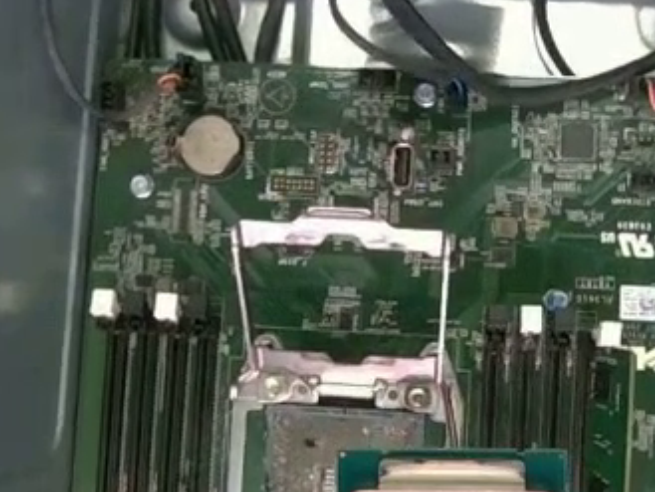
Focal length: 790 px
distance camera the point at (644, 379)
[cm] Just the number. 24.9
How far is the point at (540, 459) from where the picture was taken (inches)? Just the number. 6.4
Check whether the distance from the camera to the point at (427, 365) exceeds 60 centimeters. no
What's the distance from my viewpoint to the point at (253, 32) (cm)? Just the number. 29.1
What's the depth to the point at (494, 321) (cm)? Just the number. 23.9
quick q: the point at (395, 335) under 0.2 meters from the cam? no
